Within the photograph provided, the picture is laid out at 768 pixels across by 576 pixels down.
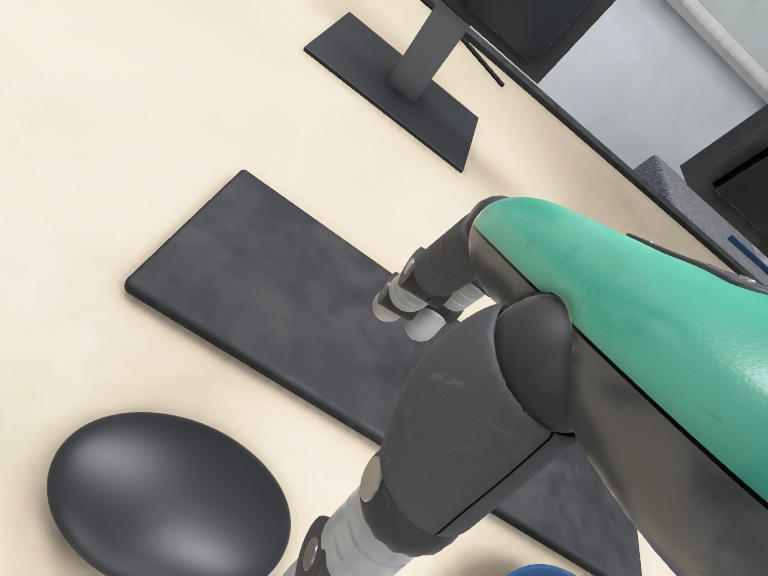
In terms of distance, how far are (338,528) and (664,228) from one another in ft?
4.502

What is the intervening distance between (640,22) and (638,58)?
17.3 cm

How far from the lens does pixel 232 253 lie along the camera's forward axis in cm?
41.9

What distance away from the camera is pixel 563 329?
3.55 inches

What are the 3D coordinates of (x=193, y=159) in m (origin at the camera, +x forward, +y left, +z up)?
(0.475, 0.201, 0.135)

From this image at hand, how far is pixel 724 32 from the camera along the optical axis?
217.1cm

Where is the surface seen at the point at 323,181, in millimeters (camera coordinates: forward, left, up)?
(570, 76, 134)

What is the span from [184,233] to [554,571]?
44.1 cm

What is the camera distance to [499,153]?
35.55 inches

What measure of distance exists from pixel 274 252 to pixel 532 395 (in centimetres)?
38.6

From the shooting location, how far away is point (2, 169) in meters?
0.364

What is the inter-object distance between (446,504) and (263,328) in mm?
315

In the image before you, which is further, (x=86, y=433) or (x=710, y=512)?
(x=86, y=433)

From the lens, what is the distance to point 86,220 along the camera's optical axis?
0.380 meters

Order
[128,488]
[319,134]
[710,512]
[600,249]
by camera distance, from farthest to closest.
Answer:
[319,134] → [128,488] → [600,249] → [710,512]

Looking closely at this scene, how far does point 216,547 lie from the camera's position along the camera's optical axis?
0.283 meters

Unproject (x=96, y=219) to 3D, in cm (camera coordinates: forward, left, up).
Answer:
(38.5, 24.5, 5.8)

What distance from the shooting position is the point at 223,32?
617mm

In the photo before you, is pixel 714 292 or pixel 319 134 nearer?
pixel 714 292

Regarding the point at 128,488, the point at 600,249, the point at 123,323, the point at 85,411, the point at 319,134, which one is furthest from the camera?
the point at 319,134

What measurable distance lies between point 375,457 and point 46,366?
0.296m

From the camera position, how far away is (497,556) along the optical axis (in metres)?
0.427

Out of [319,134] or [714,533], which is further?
[319,134]
